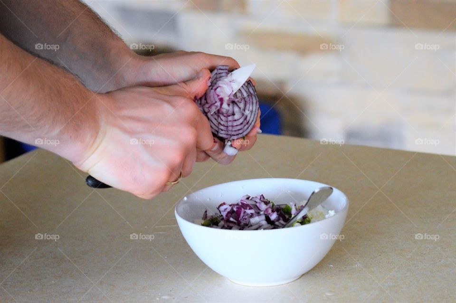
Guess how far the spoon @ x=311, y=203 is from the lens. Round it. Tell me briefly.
The spoon @ x=311, y=203 sits about 74cm away.
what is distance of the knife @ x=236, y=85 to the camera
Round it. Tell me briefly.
85cm or so.
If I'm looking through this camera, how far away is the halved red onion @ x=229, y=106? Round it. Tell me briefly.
85cm, roughly.
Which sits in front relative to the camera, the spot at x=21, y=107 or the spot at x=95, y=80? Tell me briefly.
The spot at x=21, y=107, by the look of it.
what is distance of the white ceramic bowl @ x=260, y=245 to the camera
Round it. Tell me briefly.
Estimated at 68cm.
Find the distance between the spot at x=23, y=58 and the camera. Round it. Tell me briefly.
68cm, roughly.
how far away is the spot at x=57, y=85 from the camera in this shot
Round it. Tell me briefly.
The depth is 70cm.
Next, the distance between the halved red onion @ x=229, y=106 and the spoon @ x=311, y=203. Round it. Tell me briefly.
Straight line: 16cm.
